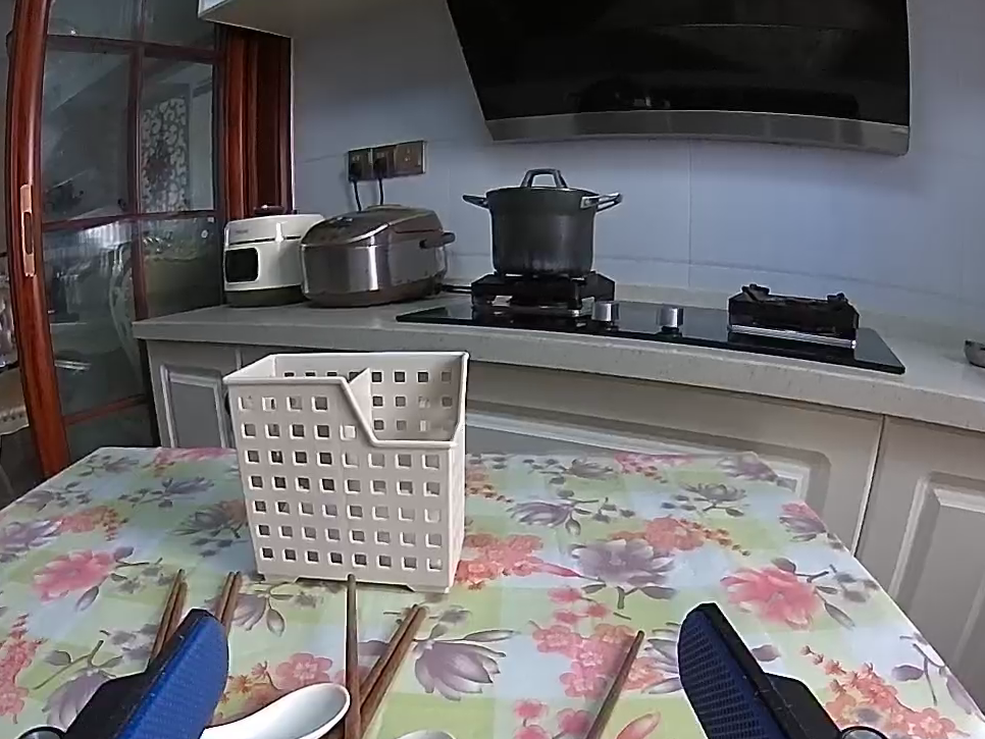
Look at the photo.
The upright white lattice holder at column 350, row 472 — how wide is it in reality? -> 14.9 centimeters or so.
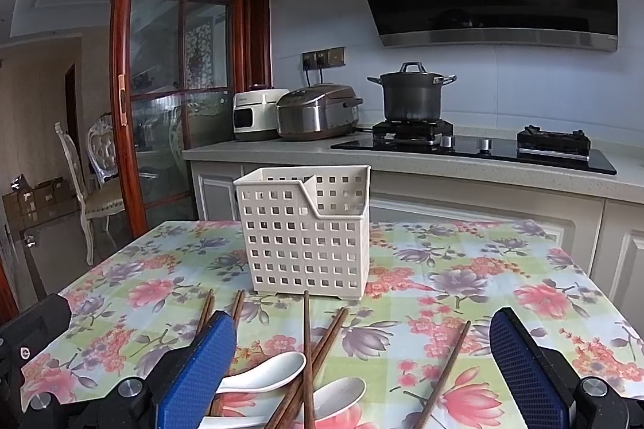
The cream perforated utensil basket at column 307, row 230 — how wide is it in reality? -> 15.0 centimeters or so.
